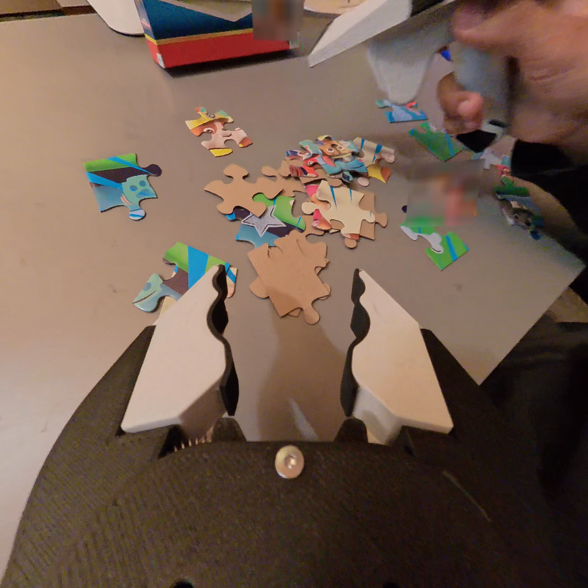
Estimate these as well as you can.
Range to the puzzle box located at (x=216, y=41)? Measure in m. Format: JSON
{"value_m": 0.278}
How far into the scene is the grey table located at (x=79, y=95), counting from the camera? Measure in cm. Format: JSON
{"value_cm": 24.7}
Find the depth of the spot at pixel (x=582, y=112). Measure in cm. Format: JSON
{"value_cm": 16.6}
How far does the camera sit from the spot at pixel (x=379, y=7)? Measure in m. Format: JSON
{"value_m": 0.140}
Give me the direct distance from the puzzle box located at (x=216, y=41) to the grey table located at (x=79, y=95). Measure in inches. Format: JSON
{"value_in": 6.2}
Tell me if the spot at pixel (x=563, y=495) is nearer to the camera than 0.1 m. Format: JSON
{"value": false}
